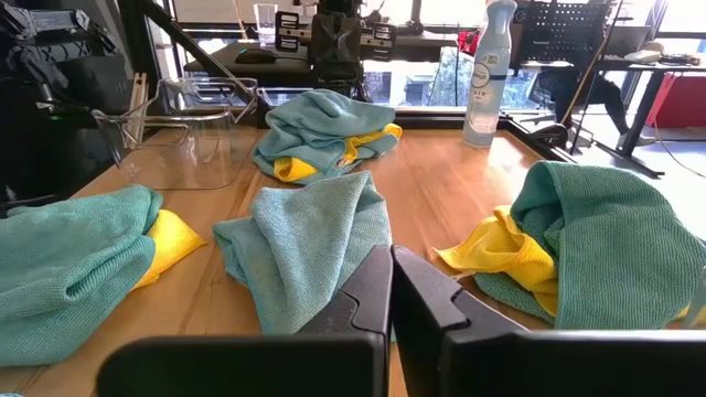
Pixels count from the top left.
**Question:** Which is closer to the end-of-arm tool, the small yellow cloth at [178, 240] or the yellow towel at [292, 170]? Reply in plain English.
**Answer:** Of the small yellow cloth at [178, 240] and the yellow towel at [292, 170], the one the claw is nearest to is the small yellow cloth.

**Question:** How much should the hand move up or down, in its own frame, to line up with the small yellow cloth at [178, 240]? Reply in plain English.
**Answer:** The up/down move of the end effector in its own frame that lines it up with the small yellow cloth at [178, 240] is 112 millimeters down.

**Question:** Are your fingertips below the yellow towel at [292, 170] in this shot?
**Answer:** Yes.

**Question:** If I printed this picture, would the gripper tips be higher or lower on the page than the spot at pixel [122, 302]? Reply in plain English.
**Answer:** The gripper tips are higher in the picture.

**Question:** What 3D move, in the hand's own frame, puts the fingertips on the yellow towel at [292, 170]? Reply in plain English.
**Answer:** The hand-frame displacement from the fingertips to the yellow towel at [292, 170] is 105 millimeters left, 83 millimeters down and 390 millimeters forward.

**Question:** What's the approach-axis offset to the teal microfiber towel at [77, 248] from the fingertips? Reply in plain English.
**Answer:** The approach-axis offset between the TCP and the teal microfiber towel at [77, 248] is 166 millimeters.

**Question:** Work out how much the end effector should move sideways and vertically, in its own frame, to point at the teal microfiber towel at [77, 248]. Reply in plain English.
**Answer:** The sideways and vertical offset from the gripper's axis to the teal microfiber towel at [77, 248] is 246 millimeters left and 87 millimeters down.

